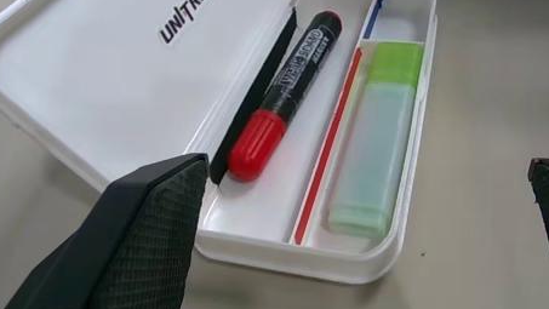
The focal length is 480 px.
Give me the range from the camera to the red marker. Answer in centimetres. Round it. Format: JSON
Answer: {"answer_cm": 23}
